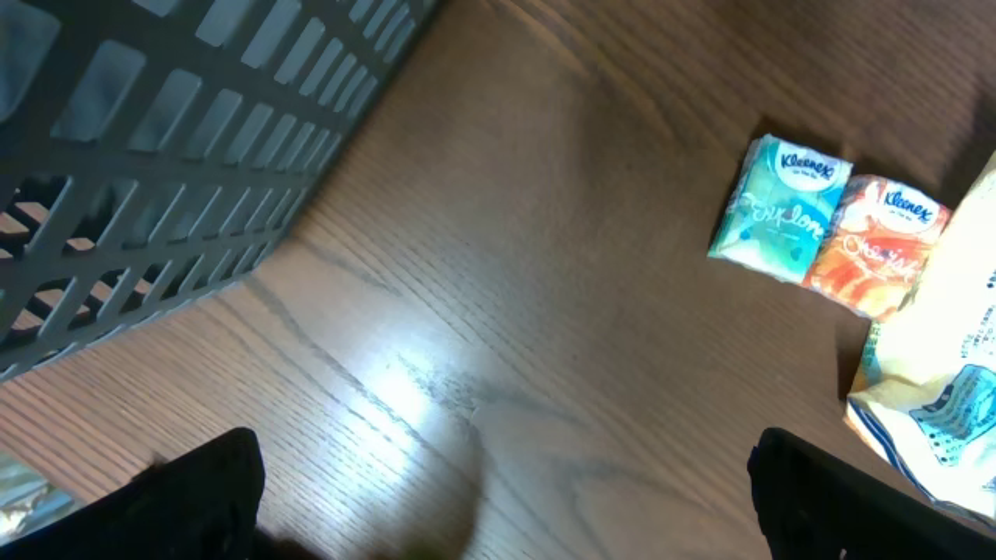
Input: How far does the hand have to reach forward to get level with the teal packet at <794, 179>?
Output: Roughly 20.8 cm ahead of the tips.
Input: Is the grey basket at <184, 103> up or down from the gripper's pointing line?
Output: You'd move up.
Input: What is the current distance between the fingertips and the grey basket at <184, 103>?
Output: About 14.2 cm from the grey basket at <184, 103>.
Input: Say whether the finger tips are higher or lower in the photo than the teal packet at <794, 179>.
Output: In the photo, the finger tips appear lower than the teal packet at <794, 179>.
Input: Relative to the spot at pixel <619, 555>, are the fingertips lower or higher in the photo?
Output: In the photo, the fingertips appear higher than the spot at pixel <619, 555>.
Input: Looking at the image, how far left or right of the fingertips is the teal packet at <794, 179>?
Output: Maybe 16.5 cm to the right.
